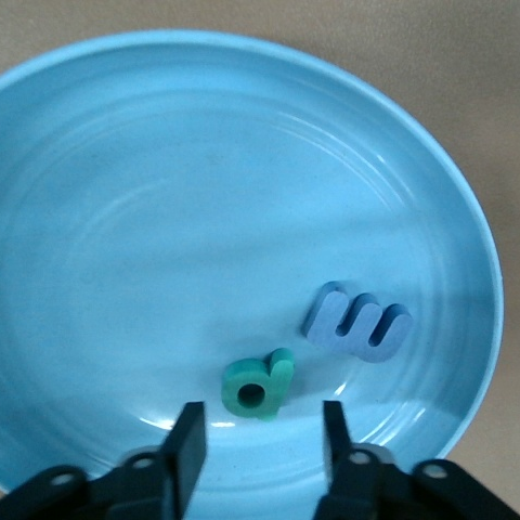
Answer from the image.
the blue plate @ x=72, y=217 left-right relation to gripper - left
